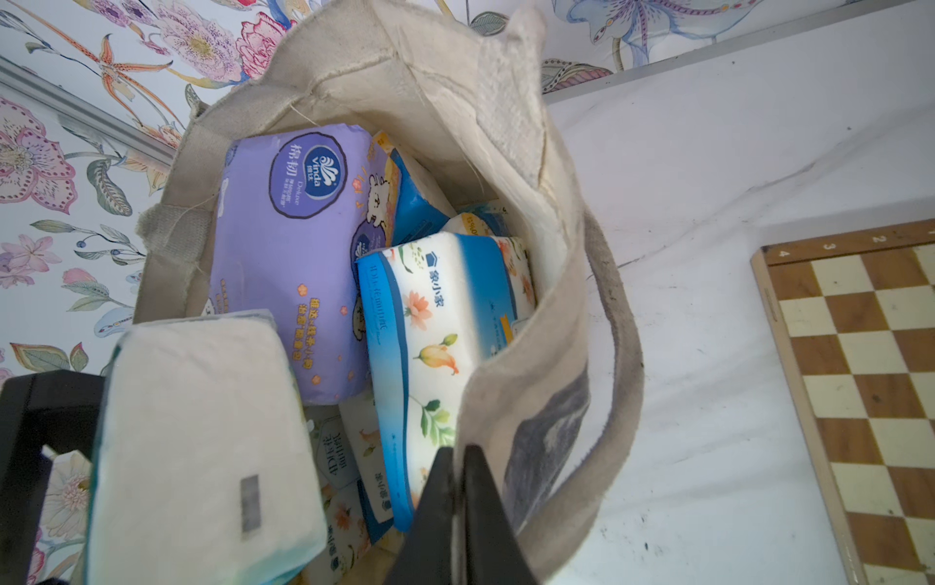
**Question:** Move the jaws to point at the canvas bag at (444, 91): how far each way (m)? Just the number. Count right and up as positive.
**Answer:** -0.007, +0.093

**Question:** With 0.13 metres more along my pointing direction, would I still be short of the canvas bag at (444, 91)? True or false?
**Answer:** False.

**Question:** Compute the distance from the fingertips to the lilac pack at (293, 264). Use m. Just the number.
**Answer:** 0.117

